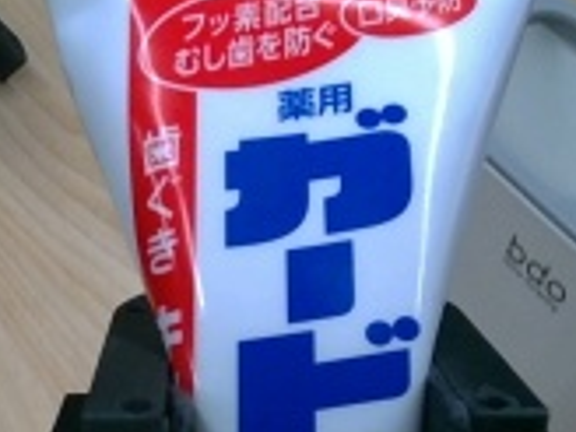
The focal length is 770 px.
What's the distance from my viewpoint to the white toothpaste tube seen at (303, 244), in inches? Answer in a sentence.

The white toothpaste tube seen at (303, 244) appears at a camera distance of 3.1 in.

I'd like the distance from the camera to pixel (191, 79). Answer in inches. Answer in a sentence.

Pixel (191, 79) appears at a camera distance of 3.0 in.

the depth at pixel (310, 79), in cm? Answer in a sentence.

The camera is separated from pixel (310, 79) by 7.7 cm.

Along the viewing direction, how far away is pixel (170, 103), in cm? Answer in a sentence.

The camera is separated from pixel (170, 103) by 7.5 cm.

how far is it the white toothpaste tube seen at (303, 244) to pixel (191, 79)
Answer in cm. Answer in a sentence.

distance from the white toothpaste tube seen at (303, 244) to pixel (191, 79) is roughly 2.0 cm

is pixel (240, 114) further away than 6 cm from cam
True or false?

true

